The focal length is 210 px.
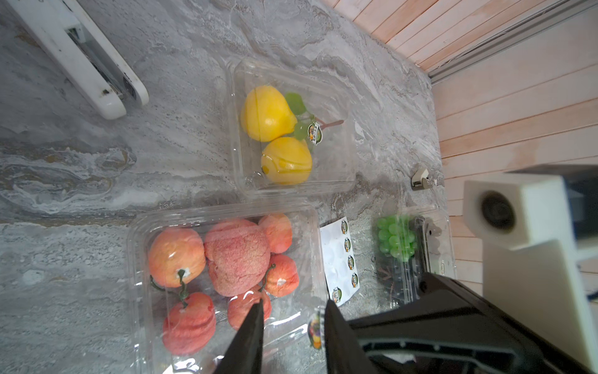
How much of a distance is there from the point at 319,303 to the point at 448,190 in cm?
64.0

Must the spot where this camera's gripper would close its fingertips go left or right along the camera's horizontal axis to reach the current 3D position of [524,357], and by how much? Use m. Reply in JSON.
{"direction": "right", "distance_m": 0.109}

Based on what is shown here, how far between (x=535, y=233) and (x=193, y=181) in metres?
0.253

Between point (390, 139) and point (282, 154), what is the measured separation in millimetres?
343

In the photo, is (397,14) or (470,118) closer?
(397,14)

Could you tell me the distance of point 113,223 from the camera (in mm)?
183

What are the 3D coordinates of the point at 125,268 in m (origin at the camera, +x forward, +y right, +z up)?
(0.185, -0.148, -0.063)

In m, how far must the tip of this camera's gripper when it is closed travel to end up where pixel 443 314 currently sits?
0.091

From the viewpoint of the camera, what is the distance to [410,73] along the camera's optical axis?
58.0 cm

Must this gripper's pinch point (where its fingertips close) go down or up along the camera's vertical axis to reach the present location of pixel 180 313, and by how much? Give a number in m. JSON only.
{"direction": "down", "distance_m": 0.046}

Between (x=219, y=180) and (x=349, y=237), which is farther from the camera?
(x=349, y=237)

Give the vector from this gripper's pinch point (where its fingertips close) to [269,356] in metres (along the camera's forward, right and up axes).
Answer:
(0.158, -0.029, -0.136)

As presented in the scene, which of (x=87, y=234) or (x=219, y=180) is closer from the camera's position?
(x=87, y=234)

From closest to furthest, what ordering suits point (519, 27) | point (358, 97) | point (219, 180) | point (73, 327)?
point (73, 327), point (219, 180), point (358, 97), point (519, 27)

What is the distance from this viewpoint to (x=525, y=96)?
56.0 cm

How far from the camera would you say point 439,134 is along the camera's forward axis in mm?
718

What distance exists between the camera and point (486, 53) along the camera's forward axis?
60.1 cm

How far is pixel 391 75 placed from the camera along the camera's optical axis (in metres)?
0.515

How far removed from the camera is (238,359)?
2.48 inches

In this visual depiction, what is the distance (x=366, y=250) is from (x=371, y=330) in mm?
283

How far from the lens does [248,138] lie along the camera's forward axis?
267 millimetres

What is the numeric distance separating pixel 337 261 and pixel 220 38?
1.087 feet

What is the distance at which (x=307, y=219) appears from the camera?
0.311m

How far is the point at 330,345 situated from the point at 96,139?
23.4cm

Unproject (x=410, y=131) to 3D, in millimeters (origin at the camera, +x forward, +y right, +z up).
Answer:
(538, 300, 145)

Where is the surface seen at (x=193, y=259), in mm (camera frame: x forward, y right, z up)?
(179, -85, -55)

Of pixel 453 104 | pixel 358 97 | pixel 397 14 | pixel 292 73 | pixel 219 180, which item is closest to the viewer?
pixel 219 180
